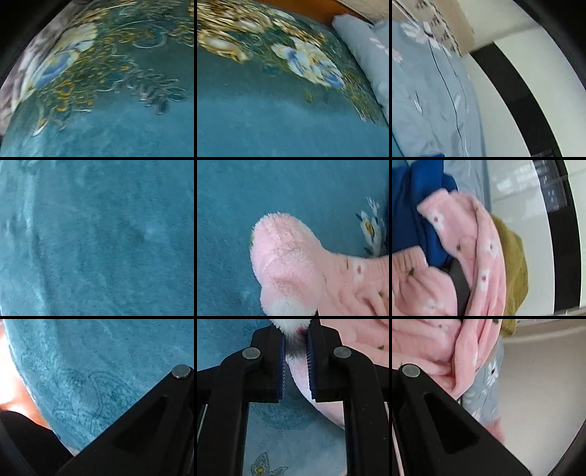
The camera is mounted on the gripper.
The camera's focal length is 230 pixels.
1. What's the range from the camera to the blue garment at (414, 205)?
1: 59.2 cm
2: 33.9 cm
2
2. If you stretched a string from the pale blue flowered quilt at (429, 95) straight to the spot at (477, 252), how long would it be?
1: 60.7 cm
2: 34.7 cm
1
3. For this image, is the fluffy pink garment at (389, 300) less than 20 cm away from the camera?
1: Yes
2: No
2
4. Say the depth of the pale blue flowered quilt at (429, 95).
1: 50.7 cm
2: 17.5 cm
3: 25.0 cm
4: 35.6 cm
1
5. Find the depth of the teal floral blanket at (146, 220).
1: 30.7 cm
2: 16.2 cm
2
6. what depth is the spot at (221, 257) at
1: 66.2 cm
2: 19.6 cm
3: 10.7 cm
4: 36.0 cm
2
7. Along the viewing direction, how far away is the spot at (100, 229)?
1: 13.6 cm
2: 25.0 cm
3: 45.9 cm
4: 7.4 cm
1
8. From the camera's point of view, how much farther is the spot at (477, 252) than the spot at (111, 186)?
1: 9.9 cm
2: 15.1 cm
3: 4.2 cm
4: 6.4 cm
1
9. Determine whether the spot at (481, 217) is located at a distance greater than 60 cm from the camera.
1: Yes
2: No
2
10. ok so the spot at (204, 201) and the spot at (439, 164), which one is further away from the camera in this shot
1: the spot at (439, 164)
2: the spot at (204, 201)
1
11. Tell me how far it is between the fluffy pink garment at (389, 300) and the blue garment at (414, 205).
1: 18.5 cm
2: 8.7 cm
1
